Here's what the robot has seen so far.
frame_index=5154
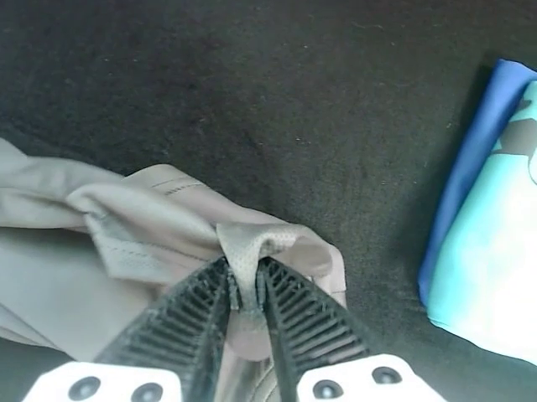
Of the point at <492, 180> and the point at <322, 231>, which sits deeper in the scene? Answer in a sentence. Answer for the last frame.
Of the two, the point at <492, 180> and the point at <322, 231>, the farther is the point at <322, 231>.
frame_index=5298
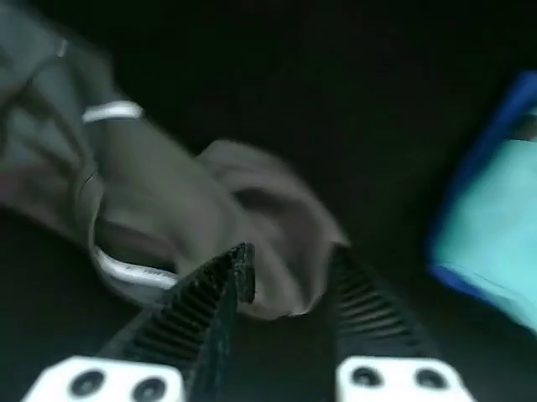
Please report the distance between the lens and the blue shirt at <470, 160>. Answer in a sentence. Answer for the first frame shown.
Along the camera's viewing axis, the blue shirt at <470, 160> is 227 mm out.
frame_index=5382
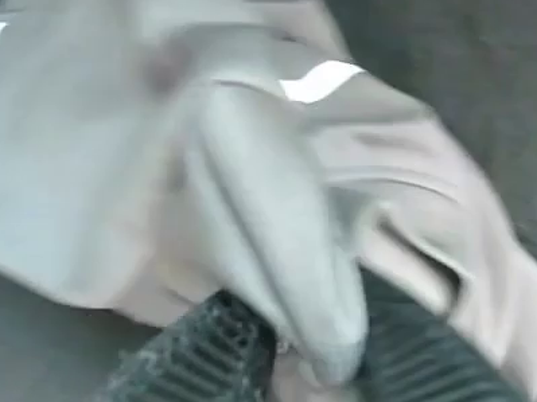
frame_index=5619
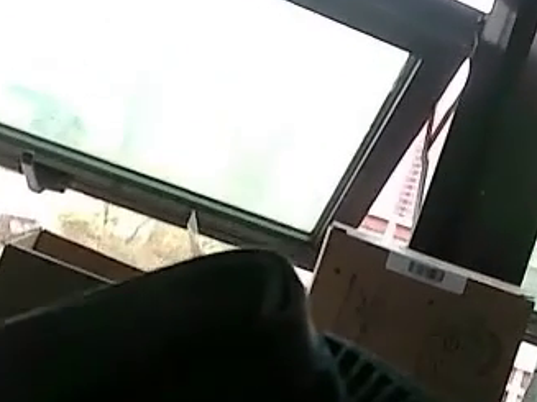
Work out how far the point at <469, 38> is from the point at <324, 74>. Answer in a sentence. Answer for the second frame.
The point at <324, 74> lies at a distance from the point at <469, 38> of about 114 mm.
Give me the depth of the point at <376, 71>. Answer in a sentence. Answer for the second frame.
Looking through the camera, the point at <376, 71> is about 280 mm away.
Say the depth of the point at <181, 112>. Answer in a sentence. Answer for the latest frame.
Measured from the camera, the point at <181, 112> is 1046 mm away.
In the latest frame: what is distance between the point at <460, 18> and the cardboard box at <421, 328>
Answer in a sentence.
As the crow flies, the point at <460, 18> to the cardboard box at <421, 328> is 389 mm.
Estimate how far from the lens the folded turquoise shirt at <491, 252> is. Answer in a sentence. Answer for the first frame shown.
The depth of the folded turquoise shirt at <491, 252> is 196 mm.
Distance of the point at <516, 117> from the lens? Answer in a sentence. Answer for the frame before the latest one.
Measured from the camera, the point at <516, 117> is 206 mm away.
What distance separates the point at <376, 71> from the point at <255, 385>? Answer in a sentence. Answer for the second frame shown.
The actual distance between the point at <376, 71> and the point at <255, 385> is close to 242 mm.
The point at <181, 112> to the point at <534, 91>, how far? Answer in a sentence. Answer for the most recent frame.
The point at <181, 112> and the point at <534, 91> are 482 mm apart.
